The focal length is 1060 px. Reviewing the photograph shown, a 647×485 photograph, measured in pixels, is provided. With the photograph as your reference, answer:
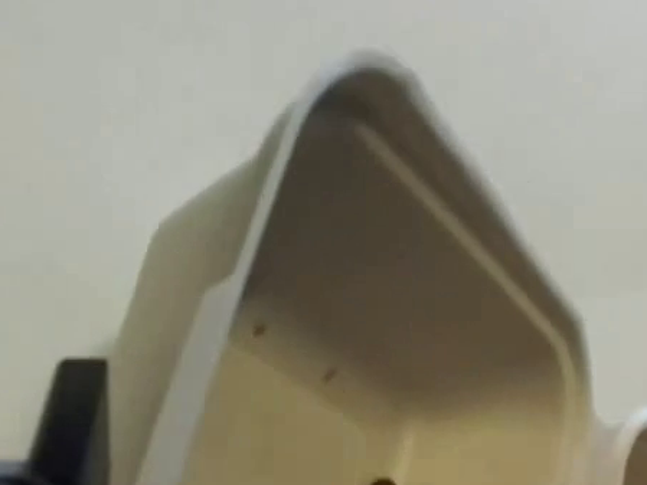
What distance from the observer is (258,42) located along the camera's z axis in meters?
0.262

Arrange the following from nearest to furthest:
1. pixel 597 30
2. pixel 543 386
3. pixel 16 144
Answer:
pixel 16 144 → pixel 543 386 → pixel 597 30

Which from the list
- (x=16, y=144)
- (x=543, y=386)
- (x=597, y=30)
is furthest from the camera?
(x=597, y=30)

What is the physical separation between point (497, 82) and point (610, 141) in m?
0.053

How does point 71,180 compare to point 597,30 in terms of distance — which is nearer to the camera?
point 71,180

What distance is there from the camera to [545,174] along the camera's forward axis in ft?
1.075

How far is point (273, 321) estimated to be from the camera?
0.779 ft

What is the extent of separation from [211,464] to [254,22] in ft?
0.355

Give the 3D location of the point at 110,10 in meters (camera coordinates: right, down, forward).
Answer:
(-0.048, -0.052, 0.235)

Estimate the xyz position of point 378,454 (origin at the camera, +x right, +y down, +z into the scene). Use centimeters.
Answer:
(1.3, 5.2, 26.1)

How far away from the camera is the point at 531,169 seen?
32.4 centimetres

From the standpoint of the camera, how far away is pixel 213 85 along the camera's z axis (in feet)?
0.825

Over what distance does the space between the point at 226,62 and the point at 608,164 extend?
0.483 ft

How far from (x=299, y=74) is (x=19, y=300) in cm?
9.7

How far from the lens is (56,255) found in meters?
0.218

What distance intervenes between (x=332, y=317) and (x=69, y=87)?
0.077 m

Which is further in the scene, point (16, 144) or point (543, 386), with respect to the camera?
point (543, 386)

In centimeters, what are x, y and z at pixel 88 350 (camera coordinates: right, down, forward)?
(-5.0, 2.3, 22.0)

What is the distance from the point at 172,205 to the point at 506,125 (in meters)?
0.120

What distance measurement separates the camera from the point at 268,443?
239mm

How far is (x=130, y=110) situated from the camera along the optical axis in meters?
0.235

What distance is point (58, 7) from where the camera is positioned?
0.227 m
